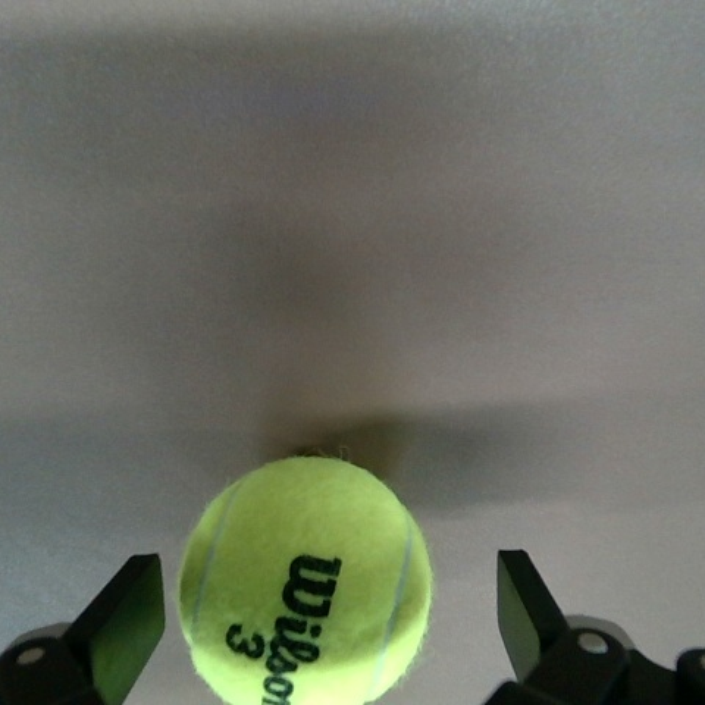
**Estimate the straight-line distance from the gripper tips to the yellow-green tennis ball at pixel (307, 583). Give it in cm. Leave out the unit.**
3.8

